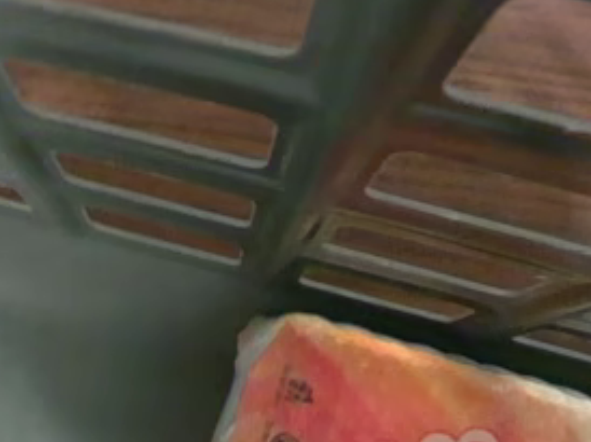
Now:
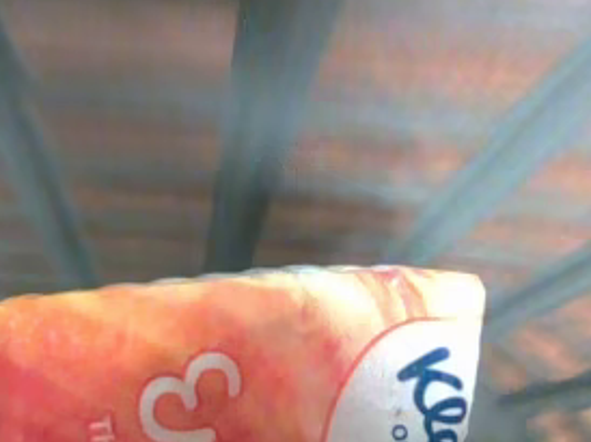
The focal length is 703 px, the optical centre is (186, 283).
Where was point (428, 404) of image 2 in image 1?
moved
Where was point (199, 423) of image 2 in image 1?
moved
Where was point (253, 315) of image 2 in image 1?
moved
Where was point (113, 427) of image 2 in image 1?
moved
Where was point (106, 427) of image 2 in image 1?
moved
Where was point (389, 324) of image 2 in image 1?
moved
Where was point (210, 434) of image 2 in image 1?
moved
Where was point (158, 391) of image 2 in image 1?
moved
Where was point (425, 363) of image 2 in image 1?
moved
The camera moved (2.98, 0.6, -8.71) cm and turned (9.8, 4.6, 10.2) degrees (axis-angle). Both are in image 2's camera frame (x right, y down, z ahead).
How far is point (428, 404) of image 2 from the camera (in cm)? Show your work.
Same point in image 1: it moved, so can't triangulate
Depth ≈ 8.3 cm
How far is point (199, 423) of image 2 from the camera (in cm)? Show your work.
Same point in image 1: it moved, so can't triangulate
Depth ≈ 8.1 cm
